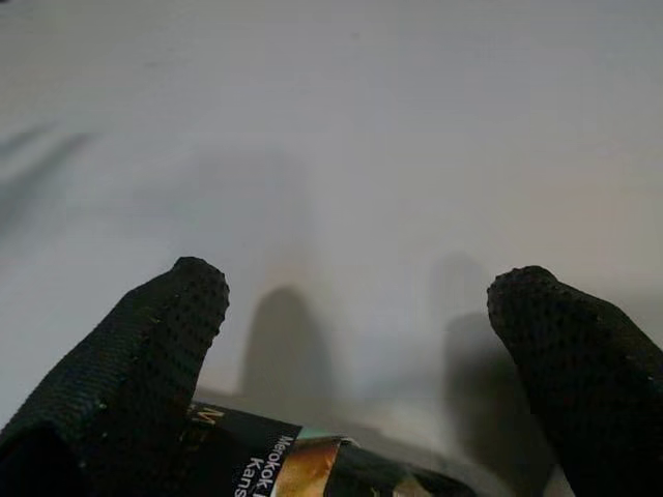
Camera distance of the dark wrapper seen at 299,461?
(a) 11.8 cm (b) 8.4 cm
(b)
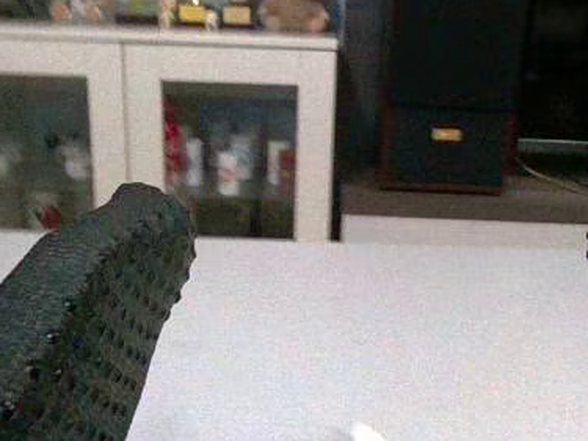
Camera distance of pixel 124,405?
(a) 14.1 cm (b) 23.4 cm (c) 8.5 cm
(c)
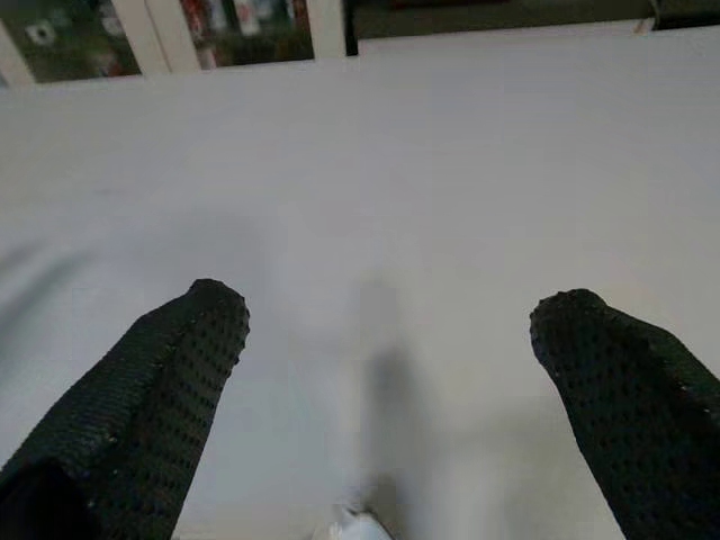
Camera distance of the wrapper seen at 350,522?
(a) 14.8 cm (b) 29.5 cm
(a)
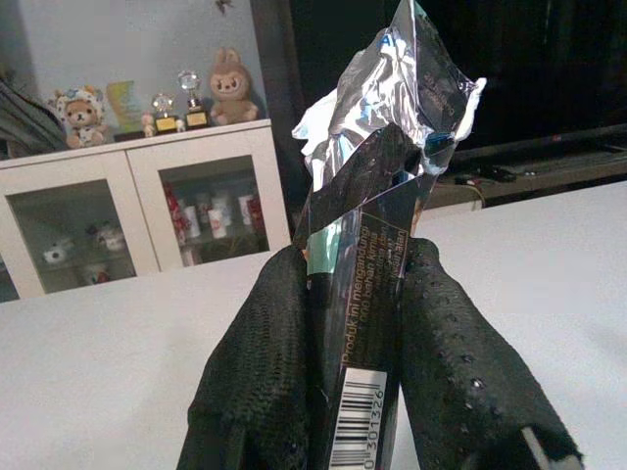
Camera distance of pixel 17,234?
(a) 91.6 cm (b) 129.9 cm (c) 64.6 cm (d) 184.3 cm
(a)
